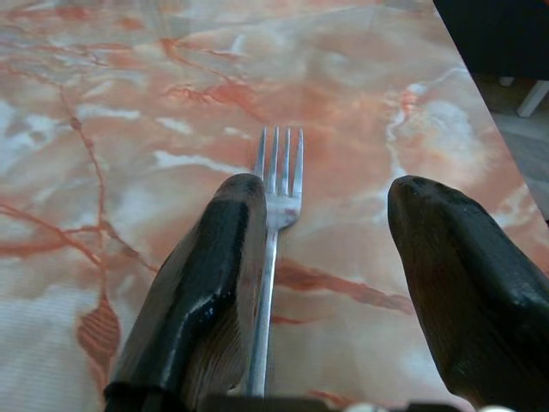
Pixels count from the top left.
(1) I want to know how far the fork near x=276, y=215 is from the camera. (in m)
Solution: About 0.152 meters from the camera.
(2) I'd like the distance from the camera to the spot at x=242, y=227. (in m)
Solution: Looks like 0.068 meters.
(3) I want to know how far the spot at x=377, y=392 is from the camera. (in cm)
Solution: It's 11.0 centimeters away.
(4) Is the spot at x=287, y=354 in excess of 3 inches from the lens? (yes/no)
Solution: yes
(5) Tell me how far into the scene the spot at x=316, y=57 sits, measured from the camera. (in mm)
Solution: Approximately 265 millimeters.
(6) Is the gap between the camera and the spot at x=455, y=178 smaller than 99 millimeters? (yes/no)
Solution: no
